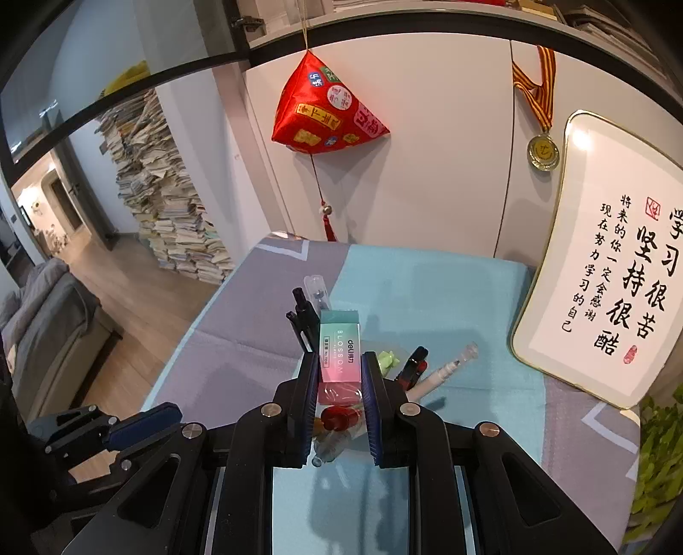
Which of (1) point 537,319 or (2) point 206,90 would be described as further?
(2) point 206,90

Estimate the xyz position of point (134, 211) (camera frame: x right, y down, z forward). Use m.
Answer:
(-1.132, -0.446, 1.078)

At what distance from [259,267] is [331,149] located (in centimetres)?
23.8

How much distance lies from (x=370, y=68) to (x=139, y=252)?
2.30 metres

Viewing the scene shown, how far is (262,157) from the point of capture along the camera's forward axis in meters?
0.55

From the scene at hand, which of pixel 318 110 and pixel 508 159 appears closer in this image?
pixel 318 110

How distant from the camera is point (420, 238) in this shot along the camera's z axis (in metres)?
0.57

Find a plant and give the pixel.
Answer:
[658, 460]

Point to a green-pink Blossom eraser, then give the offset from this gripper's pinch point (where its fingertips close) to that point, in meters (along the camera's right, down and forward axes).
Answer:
(339, 346), offset (-0.001, -0.011, -0.007)

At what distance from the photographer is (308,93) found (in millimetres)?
314

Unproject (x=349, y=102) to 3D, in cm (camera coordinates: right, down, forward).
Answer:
(1.6, -29.8, 33.7)

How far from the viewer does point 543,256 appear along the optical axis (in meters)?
0.17

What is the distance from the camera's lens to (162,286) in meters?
1.34

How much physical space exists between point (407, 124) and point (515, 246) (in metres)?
0.34

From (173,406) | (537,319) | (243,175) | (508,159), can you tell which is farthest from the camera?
(243,175)

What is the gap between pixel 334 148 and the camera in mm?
411

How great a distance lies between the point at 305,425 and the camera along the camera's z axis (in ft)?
0.25

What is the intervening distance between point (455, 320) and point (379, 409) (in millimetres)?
213

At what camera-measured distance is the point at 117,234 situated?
229.6cm
